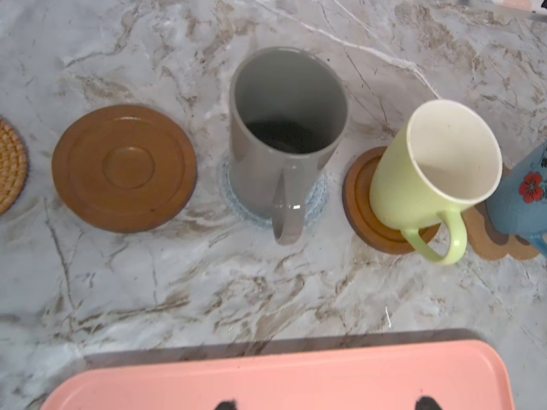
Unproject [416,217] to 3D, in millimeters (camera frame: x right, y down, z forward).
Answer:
(121, 11, 278)

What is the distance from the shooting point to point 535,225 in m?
0.301

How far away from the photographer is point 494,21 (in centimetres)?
47.5

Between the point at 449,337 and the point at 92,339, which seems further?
the point at 449,337

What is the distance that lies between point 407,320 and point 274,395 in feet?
0.450

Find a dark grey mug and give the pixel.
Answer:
(285,133)

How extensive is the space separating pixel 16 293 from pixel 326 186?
0.853 feet

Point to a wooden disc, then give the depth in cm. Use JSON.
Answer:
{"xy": [124, 169], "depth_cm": 32.3}

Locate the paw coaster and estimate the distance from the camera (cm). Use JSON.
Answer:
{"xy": [487, 241], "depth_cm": 34.7}

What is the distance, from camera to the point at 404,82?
16.17 inches

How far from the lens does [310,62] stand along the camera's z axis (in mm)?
249

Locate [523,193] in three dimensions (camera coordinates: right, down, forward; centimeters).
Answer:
(23.3, -1.0, 29.4)

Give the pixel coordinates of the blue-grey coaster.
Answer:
(318, 199)

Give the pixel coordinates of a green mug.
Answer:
[430,177]

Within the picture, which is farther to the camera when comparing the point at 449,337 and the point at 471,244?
the point at 471,244

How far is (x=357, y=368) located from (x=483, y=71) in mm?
394

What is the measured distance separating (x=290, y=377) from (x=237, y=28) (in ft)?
1.111

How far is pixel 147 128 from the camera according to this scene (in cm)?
33.5

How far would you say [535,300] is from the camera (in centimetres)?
33.7

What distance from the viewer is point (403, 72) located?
41.6 centimetres

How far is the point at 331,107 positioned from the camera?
255 mm

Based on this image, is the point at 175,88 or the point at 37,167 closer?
the point at 37,167
